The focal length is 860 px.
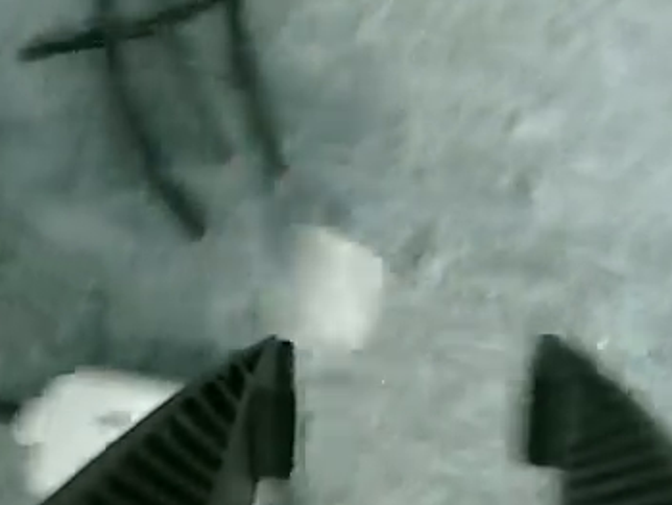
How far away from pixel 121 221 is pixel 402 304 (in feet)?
0.246

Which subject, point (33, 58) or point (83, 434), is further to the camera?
point (33, 58)

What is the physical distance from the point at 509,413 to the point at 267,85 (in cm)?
10.3

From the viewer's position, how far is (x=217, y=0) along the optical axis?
227mm

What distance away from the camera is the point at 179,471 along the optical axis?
9.9cm

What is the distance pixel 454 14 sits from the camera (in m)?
0.220

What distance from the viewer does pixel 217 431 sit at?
4.18 inches

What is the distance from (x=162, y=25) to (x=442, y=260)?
9.7 centimetres

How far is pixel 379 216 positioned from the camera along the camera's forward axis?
0.714ft

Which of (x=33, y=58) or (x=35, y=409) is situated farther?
(x=33, y=58)

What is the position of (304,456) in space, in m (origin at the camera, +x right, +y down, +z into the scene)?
(-0.008, 0.050, 0.216)

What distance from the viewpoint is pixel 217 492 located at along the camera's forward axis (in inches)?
3.91

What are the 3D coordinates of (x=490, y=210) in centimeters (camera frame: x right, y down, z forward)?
(3.9, -1.1, 21.4)

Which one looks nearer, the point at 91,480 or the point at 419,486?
the point at 91,480

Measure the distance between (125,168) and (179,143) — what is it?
0.015 meters

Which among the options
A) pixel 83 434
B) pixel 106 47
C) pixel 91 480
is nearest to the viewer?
pixel 91 480

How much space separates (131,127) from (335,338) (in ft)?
0.247

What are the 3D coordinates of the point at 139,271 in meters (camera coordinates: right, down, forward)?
(-0.050, 0.005, 0.224)

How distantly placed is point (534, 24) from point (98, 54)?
114 mm

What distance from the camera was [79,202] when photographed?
22.6cm

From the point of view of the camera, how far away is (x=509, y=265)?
21.3 cm

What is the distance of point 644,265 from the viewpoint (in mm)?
210

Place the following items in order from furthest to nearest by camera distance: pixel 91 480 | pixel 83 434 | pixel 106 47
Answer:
1. pixel 106 47
2. pixel 83 434
3. pixel 91 480
